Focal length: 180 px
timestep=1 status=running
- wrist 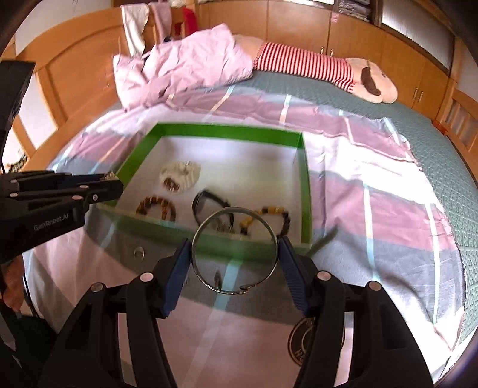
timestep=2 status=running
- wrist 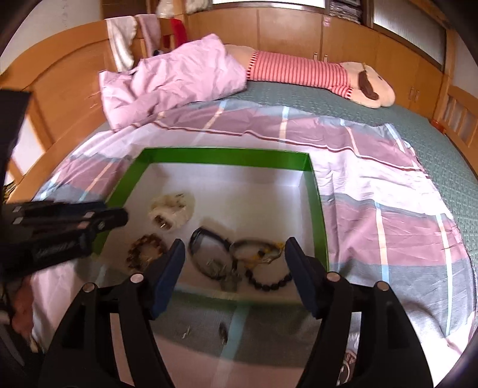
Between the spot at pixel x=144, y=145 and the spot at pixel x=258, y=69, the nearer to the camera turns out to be the spot at pixel x=144, y=145.
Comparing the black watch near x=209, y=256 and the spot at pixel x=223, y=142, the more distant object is the spot at pixel x=223, y=142.
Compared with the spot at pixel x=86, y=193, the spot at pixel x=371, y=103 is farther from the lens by 28cm.
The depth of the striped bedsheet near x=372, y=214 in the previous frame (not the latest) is 27cm.
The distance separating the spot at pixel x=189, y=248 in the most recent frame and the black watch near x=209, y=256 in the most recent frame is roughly 3cm.
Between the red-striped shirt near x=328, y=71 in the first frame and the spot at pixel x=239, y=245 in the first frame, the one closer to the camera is the spot at pixel x=239, y=245 in the first frame.
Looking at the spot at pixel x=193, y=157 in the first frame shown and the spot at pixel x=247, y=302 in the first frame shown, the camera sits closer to the spot at pixel x=247, y=302 in the first frame shown.
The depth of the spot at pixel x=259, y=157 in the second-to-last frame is 35cm.
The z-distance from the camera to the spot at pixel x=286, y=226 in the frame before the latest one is 26cm.
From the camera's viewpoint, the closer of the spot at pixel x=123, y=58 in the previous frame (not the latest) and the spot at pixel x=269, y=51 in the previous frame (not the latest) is the spot at pixel x=123, y=58 in the previous frame (not the latest).
